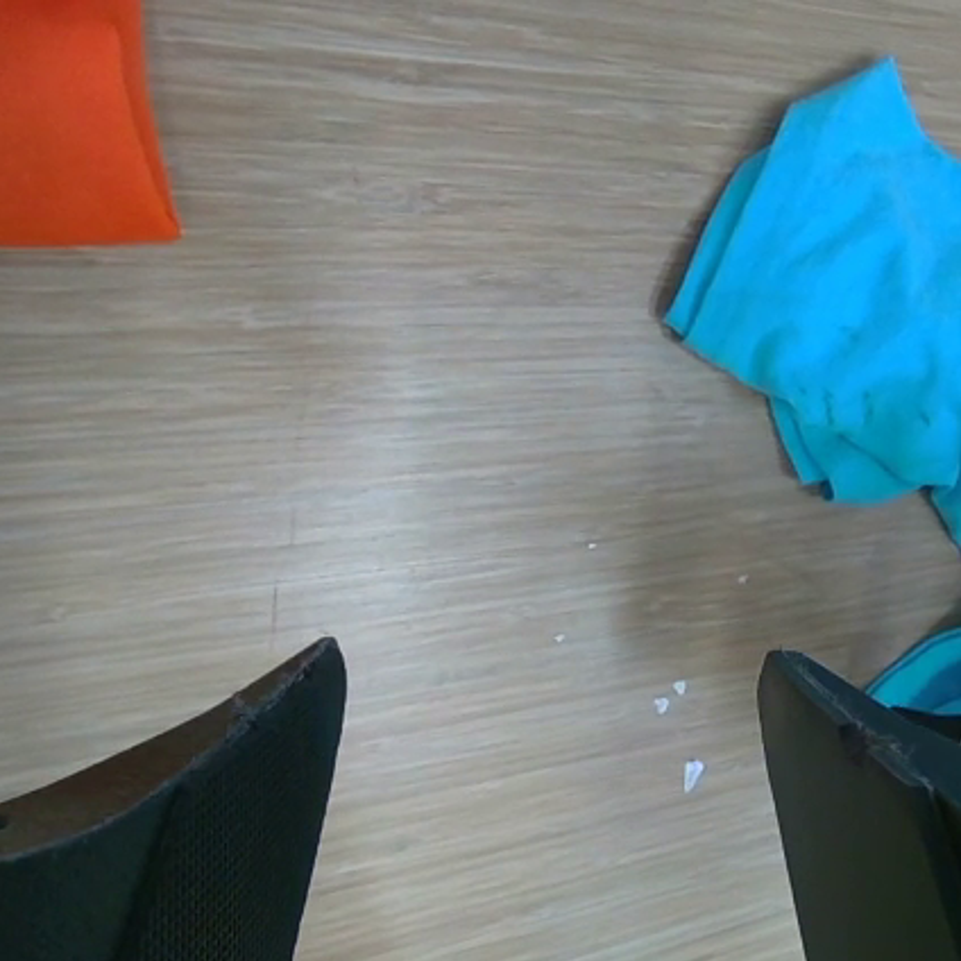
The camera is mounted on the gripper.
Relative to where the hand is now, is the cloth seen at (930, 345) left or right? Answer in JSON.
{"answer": "right"}
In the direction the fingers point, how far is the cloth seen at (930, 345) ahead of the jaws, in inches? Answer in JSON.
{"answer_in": 7.0}
